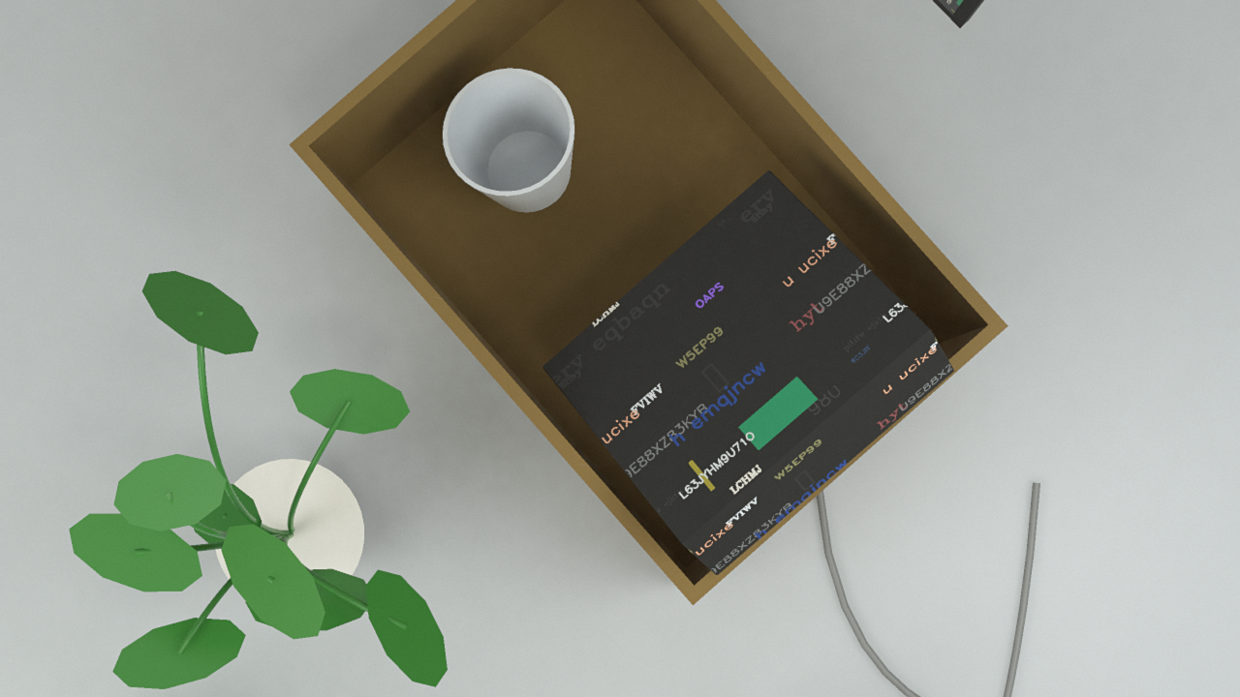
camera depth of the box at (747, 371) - 3.6 feet.
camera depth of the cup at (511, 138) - 4.1 feet.
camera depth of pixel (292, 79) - 4.2 feet.
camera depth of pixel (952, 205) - 4.2 feet.
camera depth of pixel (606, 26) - 4.2 feet.
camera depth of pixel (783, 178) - 4.2 feet.
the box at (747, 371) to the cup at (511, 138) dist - 0.9 feet.
